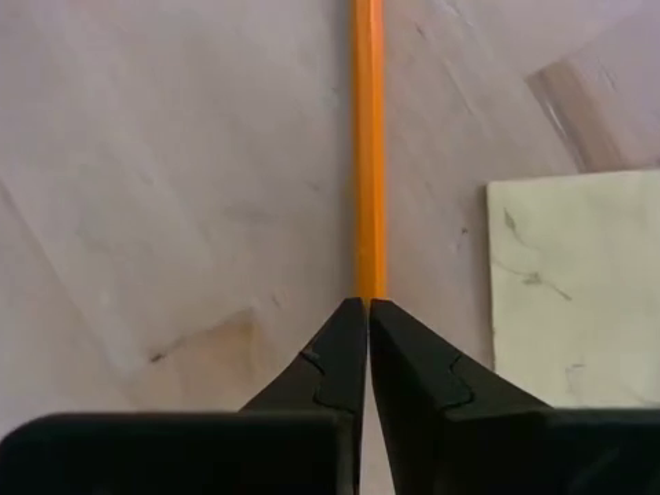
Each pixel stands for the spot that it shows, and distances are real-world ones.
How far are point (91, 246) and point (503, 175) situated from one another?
0.362 ft

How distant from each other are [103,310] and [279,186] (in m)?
0.060

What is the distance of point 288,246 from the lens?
116mm

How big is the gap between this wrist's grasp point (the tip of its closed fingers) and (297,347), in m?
0.023

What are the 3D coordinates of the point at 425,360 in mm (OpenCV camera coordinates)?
(16, 19, 74)

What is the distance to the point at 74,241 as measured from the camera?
0.403ft

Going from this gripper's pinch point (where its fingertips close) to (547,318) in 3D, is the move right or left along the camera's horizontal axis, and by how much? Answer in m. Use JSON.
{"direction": "right", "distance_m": 0.043}

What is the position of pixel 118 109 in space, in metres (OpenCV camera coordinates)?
(-0.056, -0.037, 0.119)

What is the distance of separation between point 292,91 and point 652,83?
87 mm

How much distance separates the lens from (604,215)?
0.107 meters

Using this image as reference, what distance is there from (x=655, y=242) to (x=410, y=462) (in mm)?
81

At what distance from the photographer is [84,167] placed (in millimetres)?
121

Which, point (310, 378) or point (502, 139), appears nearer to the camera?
point (310, 378)

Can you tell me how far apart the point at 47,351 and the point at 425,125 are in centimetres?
12.0

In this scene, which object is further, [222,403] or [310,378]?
[222,403]

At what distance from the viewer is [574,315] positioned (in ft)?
0.359

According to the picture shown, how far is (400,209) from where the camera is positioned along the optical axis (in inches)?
4.44

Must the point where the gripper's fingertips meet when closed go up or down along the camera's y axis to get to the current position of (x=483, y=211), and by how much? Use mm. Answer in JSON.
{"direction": "up", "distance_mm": 28}

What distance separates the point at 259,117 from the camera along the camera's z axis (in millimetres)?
116

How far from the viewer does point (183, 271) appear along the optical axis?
0.120 meters

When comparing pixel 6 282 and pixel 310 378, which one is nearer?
pixel 310 378

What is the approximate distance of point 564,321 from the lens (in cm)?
11.0

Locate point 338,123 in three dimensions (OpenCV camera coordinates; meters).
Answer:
(0.002, -0.032, 0.113)

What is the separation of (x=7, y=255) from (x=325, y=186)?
0.092 meters

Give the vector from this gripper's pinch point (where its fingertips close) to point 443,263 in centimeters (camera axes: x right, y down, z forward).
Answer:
(1.7, -1.5, 0.3)
